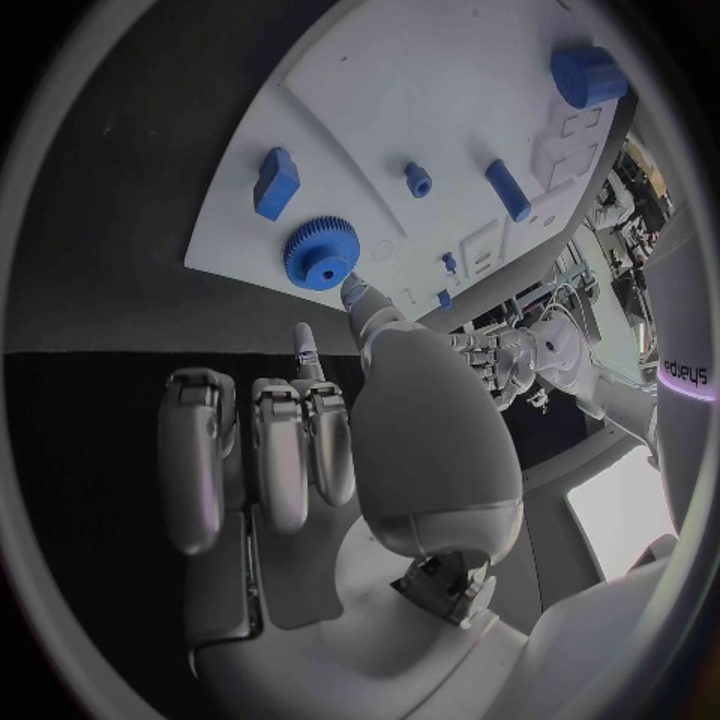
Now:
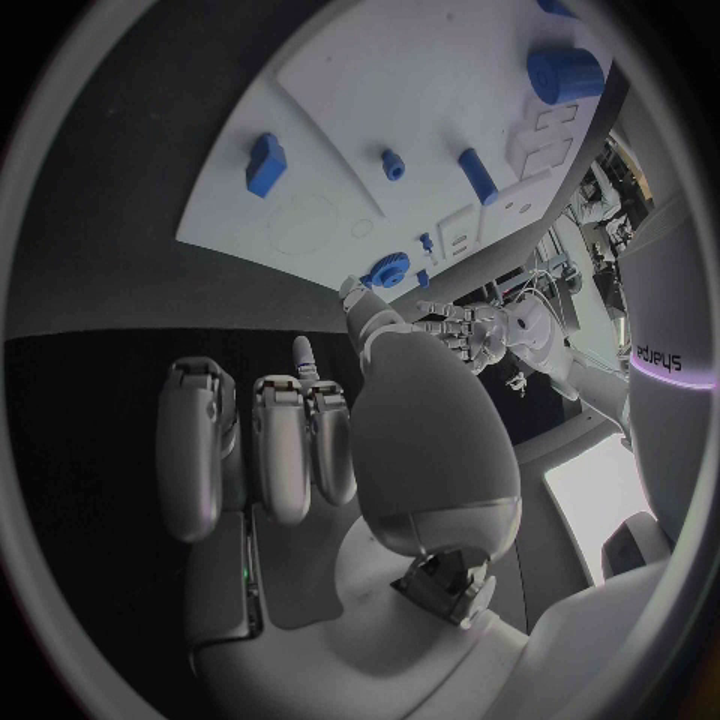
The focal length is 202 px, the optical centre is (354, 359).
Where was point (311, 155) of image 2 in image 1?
[326, 171]
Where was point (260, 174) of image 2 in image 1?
[269, 193]
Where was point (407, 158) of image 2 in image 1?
[431, 172]
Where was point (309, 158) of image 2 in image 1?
[324, 174]
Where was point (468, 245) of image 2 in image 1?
[491, 262]
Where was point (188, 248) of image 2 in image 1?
[197, 274]
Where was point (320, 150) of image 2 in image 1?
[336, 165]
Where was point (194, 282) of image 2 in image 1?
[205, 308]
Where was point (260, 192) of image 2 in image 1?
[270, 214]
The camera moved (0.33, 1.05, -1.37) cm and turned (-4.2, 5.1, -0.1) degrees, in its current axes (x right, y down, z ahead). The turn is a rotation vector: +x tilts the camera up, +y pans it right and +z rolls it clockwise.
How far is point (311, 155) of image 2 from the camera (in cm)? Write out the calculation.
Same point in image 1: (326, 171)
Lens distortion: too large to triangulate
Estimated depth: about 10.0 cm
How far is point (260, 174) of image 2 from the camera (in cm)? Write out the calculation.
Same point in image 1: (269, 193)
Lens distortion: too large to triangulate
Estimated depth: about 7.7 cm
